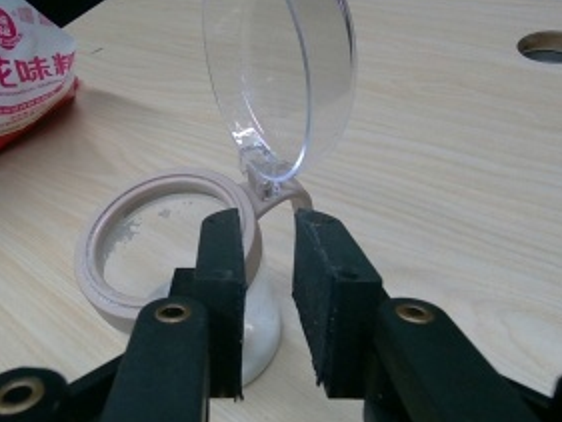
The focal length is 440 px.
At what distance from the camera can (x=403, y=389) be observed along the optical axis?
6.3 centimetres

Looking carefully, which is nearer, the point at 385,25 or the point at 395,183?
the point at 395,183

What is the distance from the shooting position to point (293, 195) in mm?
194

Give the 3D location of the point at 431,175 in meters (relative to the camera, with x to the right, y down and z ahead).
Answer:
(0.100, -0.024, 0.308)

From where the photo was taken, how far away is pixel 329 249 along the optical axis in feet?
0.287

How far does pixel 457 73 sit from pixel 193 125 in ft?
0.736

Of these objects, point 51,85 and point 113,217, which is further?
point 51,85

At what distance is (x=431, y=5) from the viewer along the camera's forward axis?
45.6 centimetres

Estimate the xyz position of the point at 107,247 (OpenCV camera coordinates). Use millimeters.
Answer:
(-78, 16, 187)

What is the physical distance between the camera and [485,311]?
241mm

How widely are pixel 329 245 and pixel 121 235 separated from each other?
0.438 ft

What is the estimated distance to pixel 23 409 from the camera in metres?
0.052

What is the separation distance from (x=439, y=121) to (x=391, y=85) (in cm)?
5.9

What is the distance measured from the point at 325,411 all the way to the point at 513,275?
0.128 m

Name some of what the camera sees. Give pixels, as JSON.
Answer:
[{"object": "clear jar", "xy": [107, 223]}]

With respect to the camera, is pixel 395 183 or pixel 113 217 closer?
pixel 113 217

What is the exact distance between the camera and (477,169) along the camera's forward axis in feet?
1.006

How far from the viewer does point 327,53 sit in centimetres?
12.1
